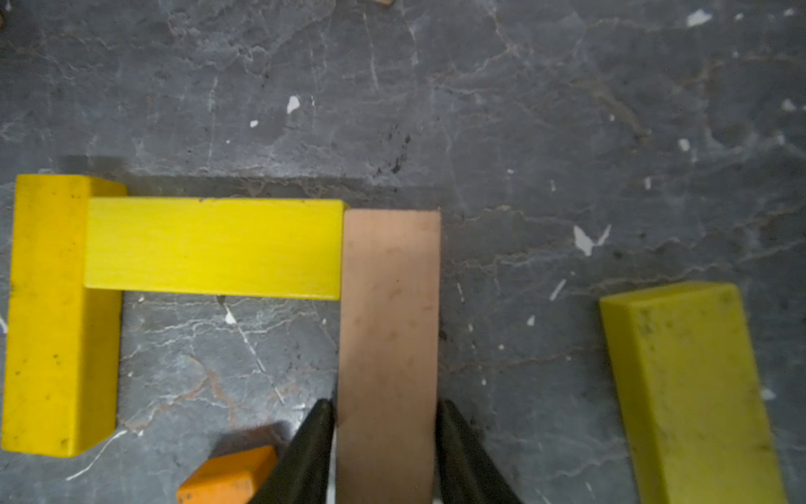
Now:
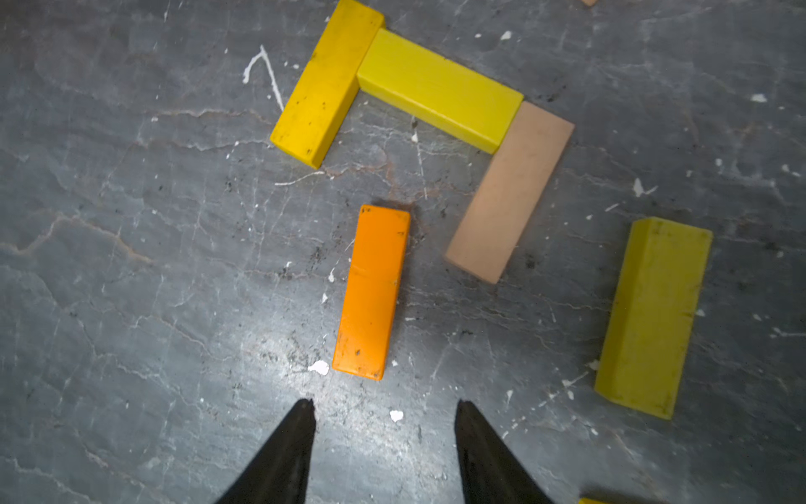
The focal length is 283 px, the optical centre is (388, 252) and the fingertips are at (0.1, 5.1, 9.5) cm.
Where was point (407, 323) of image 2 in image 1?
out of view
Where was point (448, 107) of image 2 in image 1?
[240, 277]
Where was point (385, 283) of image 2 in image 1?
out of view
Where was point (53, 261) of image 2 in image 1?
out of view
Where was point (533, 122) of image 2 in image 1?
[374, 239]
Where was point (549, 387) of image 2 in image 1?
out of view
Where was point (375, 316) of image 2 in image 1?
out of view
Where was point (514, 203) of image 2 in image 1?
[402, 387]
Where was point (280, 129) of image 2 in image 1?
[8, 426]
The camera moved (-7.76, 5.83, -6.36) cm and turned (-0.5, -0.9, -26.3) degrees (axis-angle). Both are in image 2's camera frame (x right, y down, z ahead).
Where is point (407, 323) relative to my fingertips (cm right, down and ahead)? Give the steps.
In image 1: out of view, so can't triangulate
Depth by eye: about 16.5 cm
Right of the camera: about 1.1 cm
Down from the camera: about 3.9 cm
Offset = (right, down, depth) - fingertips = (1.1, 3.9, 16.5) - (0.1, 5.1, 9.5) = (1.0, -1.2, 7.0) cm
Between the fingers? no
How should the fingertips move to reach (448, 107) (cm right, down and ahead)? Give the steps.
In image 1: (240, 277)
Lens distortion: small
Without the rotation = (240, 277) rotated by (0.5, 0.9, 26.3) degrees = (250, 208)
Disparity in x = 250 - 448 = -198 px
Pixels from centre = 250 - 388 = -138 px
Depth = (focal length * move right - pixels from centre * move ahead) / disparity = (283 * (-7.76) - (-138) * (-6.36)) / (-198) = (-2196.08 - 877.68) / (-198) = -3073.76 / (-198) = 15.5 cm
Right of the camera: about 3.3 cm
Down from the camera: about -7.4 cm
Offset = (right, down, depth) - fingertips = (3.3, -7.4, 15.5) - (0.1, 5.1, 9.5) = (3.2, -12.5, 6.0) cm
Between the fingers? no
